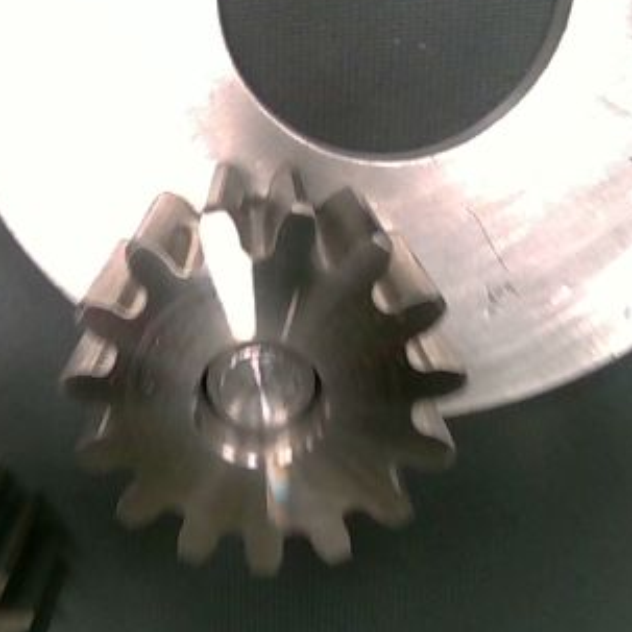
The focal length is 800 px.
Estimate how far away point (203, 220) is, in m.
0.107
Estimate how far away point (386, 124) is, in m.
0.127
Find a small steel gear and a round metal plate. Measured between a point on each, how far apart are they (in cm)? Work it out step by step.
Small steel gear: pixel (261, 361), depth ≈ 10.7 cm
Round metal plate: pixel (576, 226), depth ≈ 12.5 cm
Offset across the image ≈ 5.4 cm
Depth offset = 12.5 − 10.7 = 1.8 cm
Straight-line distance = √(offset across the image² + depth offset²) = √(5.4² + 1.8²) = 5.7 cm
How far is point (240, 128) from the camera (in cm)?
12.2
